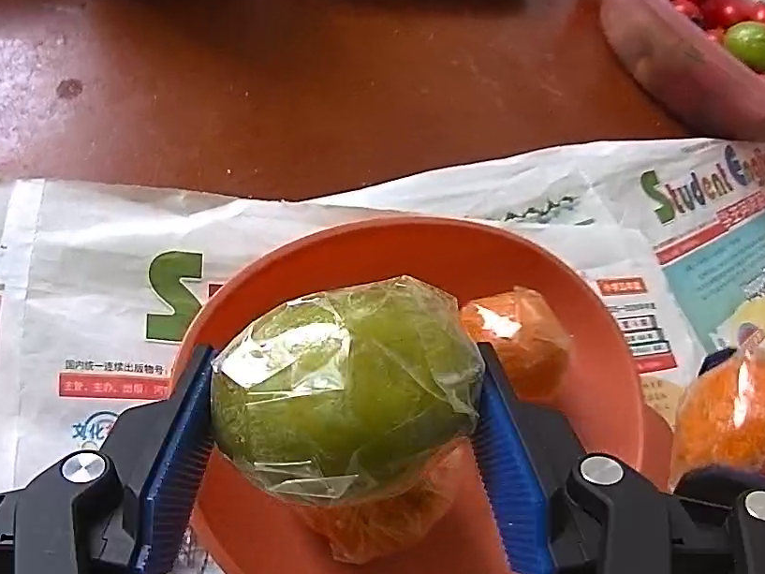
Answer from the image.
object width the plastic-wrapped green fruit:
2.0 inches
estimated depth of the orange bowl:
7.4 inches
the plastic-wrapped green fruit depth estimate:
3.7 inches
